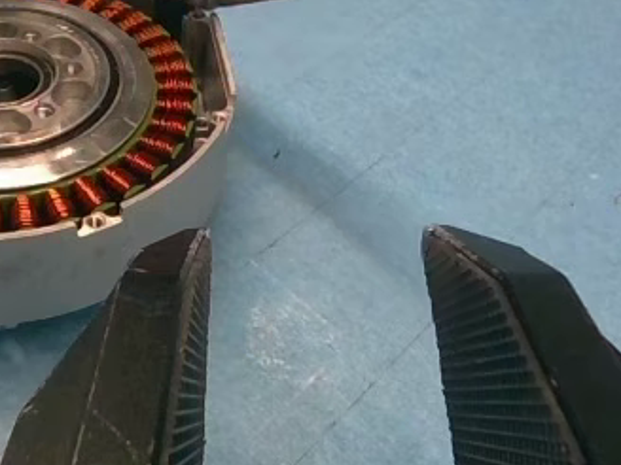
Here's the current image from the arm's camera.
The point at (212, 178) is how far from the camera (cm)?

About 14.3 cm.

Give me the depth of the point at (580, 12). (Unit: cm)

25.0 cm or so.

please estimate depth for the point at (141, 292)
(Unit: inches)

Close to 3.1 in.

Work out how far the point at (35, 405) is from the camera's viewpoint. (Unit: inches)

About 2.5 in from the camera.

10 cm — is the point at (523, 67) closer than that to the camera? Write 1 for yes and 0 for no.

0

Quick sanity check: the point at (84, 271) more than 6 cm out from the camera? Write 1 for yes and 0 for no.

1

